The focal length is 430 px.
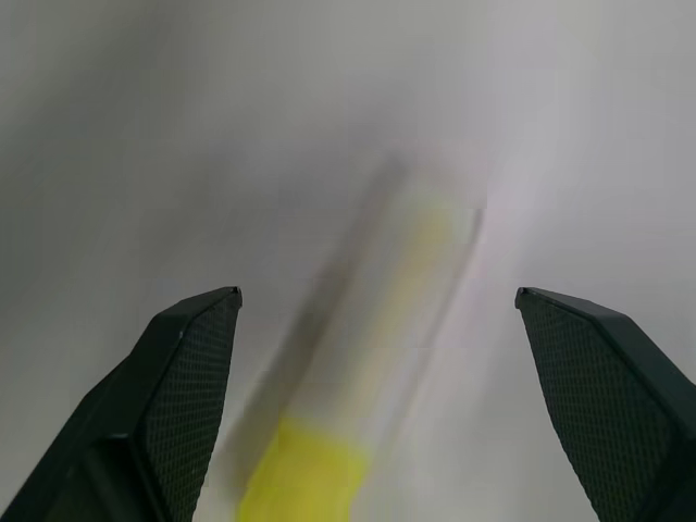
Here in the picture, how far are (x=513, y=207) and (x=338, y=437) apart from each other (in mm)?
86

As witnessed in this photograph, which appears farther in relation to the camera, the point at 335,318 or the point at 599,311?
the point at 335,318

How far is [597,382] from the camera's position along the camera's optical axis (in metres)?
0.07

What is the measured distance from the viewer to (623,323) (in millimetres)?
74

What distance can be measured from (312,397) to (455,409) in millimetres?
38

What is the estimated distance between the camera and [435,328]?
0.400 ft

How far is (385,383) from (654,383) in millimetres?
67

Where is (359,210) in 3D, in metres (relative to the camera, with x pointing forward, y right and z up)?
(0.130, 0.005, 0.015)

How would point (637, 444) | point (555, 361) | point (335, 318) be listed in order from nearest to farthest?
point (637, 444) < point (555, 361) < point (335, 318)

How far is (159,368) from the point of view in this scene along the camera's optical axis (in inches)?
2.50

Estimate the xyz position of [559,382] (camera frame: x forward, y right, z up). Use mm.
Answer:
(84, 43, -24)

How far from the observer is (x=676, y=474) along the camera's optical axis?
0.06 meters

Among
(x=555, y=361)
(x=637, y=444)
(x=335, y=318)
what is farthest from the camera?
(x=335, y=318)

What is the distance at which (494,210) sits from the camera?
13.3 cm

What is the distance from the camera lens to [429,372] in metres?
0.12

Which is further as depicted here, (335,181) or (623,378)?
(335,181)

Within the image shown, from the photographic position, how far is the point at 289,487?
0.356 feet

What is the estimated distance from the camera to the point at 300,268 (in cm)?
12.4

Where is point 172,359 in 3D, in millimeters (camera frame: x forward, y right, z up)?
(65, -26, -15)

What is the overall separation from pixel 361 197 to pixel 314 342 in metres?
0.05

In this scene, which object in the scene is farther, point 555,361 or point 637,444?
point 555,361

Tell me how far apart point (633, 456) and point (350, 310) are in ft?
0.24

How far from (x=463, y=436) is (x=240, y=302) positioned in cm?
6.7
